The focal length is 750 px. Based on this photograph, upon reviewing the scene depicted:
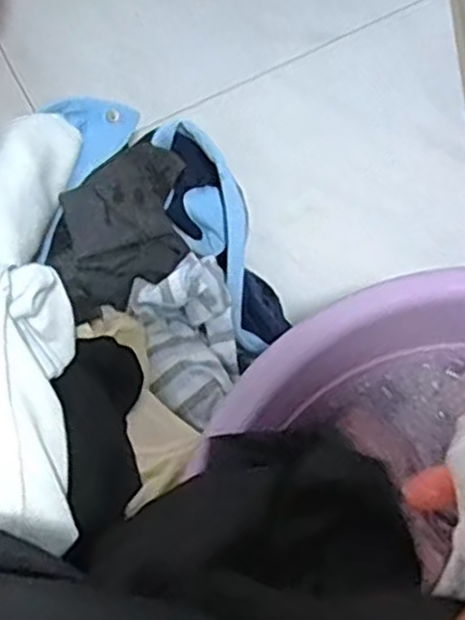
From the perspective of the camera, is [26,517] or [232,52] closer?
[26,517]

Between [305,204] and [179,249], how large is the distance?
19.6 cm

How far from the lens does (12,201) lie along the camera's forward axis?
554mm

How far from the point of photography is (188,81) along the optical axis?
788 mm

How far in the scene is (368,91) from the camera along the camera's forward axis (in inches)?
31.15

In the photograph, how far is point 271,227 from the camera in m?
0.727

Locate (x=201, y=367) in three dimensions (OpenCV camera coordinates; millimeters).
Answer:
(-24, 42, 576)

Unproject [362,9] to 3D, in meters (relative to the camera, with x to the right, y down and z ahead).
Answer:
(0.149, -0.344, 0.828)

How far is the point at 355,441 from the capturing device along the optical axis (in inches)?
20.58

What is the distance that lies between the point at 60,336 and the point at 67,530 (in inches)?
5.08

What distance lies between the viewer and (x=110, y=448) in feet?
1.695

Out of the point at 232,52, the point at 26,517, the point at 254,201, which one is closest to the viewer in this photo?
the point at 26,517

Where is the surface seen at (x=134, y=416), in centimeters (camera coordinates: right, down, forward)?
(-6.9, 7.3, 53.6)

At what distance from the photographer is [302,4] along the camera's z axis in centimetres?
84.1

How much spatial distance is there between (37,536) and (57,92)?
49.9cm

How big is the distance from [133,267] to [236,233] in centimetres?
9.8

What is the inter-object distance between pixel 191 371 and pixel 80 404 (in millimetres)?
95

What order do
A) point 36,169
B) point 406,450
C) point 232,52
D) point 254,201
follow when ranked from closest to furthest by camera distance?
point 406,450, point 36,169, point 254,201, point 232,52

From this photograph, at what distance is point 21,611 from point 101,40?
0.635m

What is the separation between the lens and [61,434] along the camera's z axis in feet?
1.616

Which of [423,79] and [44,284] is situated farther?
[423,79]

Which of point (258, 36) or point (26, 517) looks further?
point (258, 36)

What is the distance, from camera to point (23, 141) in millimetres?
586
